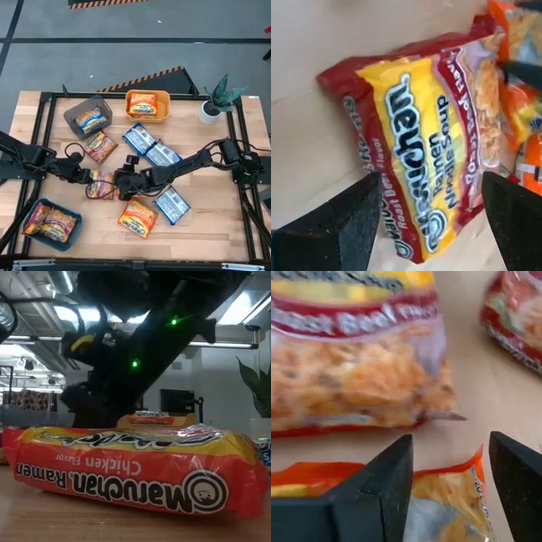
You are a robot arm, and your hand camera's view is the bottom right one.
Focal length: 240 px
Expressed in the hand's own frame, the displacement to the Roast Beef packet seen at 314,369 is 5.5cm to the left, 3.5cm up and 0.0cm forward.
